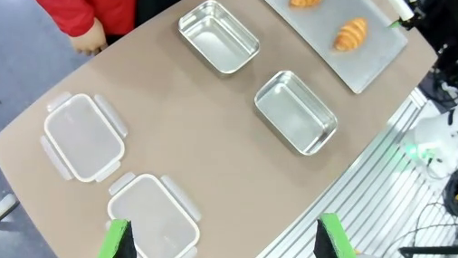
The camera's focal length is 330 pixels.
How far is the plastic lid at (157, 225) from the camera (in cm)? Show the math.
Actual size ≈ 18.8 cm
Endpoints: (126, 186), (181, 256)
Size in the image = √((181 - 126)² + (256 - 186)²) = 89 px
Distance = focal length × actual size / size in the image = 330 × 18.8 / 89 = 69.7 cm
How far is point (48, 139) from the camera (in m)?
0.67
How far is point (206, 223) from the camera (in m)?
0.68
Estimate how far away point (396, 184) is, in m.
0.92
